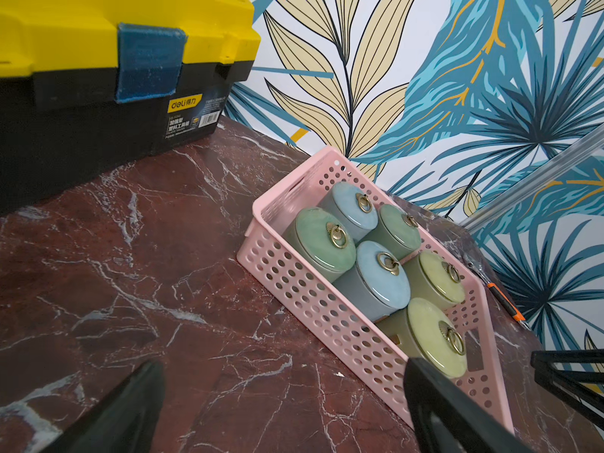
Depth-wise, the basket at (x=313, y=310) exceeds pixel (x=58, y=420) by 12.5 cm.
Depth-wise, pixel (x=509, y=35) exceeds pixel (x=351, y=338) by 22.8 cm.
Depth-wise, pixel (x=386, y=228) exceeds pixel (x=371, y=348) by 9.7 cm.
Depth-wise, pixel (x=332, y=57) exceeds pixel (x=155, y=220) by 19.2 cm.
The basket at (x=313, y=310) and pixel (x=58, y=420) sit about 21.6 cm from each other.
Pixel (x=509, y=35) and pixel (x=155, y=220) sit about 68.1 cm from each other.
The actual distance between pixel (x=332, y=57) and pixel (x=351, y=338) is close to 44.2 cm.
